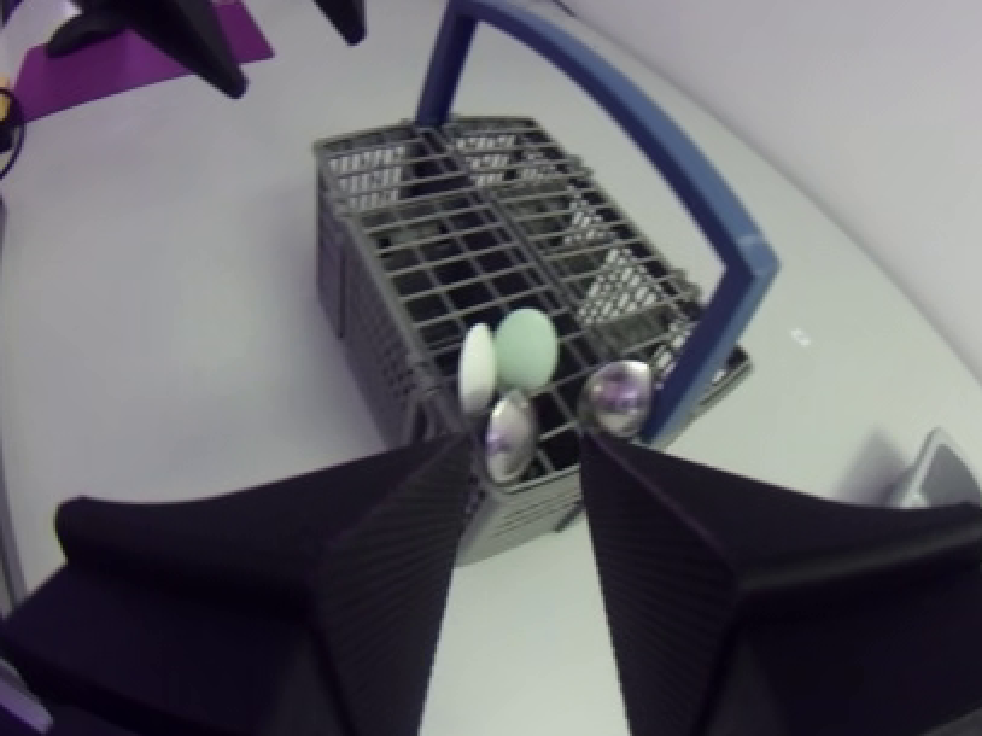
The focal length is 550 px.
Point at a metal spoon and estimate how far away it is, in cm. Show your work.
Pixel: (621, 384)
Opposite edges: (584, 384), (650, 406)
Span in the image = sqrt((650 - 584)^2 + (406 - 384)^2) = 70 px
Physical span: about 2.8 cm
Distance = focal length * physical span / span in the image = 550 * 2.8 / 70 = 22.0 cm
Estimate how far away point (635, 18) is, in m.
0.814
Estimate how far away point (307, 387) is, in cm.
31.0
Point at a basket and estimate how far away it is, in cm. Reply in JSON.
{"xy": [476, 230], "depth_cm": 26.0}
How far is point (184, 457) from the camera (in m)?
0.255
